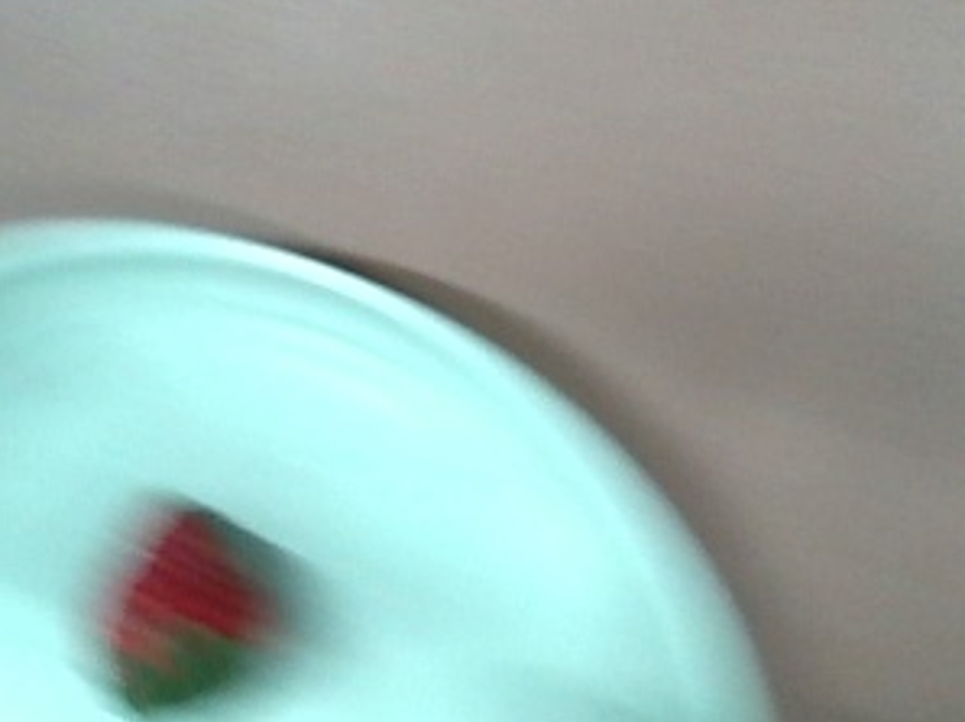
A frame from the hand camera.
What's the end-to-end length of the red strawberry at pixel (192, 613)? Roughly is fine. about 3cm
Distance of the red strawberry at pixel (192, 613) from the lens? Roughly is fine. about 21cm
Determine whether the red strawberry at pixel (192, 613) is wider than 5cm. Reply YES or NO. NO
